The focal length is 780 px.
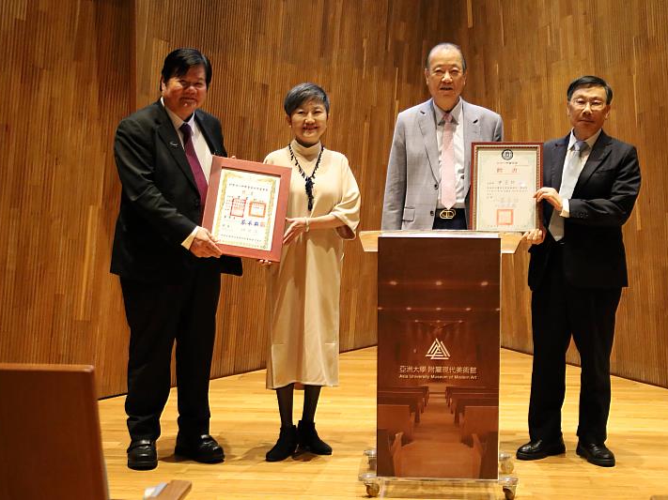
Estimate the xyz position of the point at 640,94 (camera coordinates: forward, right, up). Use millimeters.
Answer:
(4540, 1794, 913)

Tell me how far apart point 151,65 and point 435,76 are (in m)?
1.72

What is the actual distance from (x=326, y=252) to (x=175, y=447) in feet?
3.20

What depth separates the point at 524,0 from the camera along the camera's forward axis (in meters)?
5.47

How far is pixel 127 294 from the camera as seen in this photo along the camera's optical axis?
2924 mm

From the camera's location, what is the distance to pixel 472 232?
2.51 metres

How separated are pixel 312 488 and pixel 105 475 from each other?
5.24 ft

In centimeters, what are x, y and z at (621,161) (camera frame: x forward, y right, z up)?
(297, 110, 34)

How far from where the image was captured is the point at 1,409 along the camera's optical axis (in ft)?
3.52

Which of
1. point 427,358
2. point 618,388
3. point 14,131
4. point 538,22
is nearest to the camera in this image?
point 427,358

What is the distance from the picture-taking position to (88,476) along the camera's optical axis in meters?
1.10

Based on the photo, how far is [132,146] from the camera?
2861mm

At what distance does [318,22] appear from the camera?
518cm

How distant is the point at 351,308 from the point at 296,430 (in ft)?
8.52

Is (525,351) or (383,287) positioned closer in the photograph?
(383,287)

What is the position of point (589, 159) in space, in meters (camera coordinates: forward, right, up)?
(3.00, 0.99, 0.35)

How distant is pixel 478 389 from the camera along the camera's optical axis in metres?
2.50

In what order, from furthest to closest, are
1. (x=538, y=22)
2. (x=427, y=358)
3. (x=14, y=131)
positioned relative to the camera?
1. (x=538, y=22)
2. (x=14, y=131)
3. (x=427, y=358)

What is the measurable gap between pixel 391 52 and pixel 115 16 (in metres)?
2.46

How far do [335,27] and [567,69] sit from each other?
1576 mm

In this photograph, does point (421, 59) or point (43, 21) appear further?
point (421, 59)

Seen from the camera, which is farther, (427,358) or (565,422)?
(565,422)

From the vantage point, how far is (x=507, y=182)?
2.83 metres
